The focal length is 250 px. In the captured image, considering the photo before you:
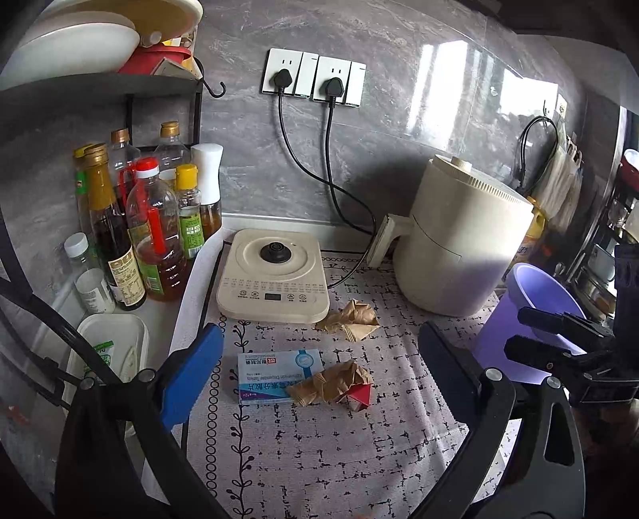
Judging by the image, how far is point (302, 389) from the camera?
0.242 metres

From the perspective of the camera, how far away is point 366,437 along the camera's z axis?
226mm

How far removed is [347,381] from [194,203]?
336mm

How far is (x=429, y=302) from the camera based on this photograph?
1.307 ft

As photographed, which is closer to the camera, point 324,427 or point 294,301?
point 324,427

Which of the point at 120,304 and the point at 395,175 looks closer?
the point at 120,304

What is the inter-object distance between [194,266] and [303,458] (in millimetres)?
316

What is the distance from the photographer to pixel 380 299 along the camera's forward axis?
0.432m

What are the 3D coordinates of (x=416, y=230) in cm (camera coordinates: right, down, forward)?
(17.0, -4.4, 40.2)

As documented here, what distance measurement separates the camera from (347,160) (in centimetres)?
45.4

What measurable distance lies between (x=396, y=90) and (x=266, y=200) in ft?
1.126

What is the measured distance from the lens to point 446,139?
44.0 cm

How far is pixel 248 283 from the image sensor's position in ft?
1.217

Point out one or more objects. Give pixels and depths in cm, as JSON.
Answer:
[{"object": "crumpled brown paper", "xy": [330, 382], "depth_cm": 23.7}, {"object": "air fryer", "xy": [459, 244], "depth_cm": 33.2}, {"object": "blue-and-white medicine box", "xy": [276, 374], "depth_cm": 26.0}, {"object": "purple bin", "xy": [501, 327], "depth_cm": 27.1}, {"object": "small red carton", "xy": [358, 396], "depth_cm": 23.9}]

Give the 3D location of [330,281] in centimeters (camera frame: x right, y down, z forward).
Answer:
(2.1, 4.6, 45.1)

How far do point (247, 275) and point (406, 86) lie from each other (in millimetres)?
458

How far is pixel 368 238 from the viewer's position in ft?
1.791

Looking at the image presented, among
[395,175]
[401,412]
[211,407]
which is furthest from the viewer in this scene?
[395,175]
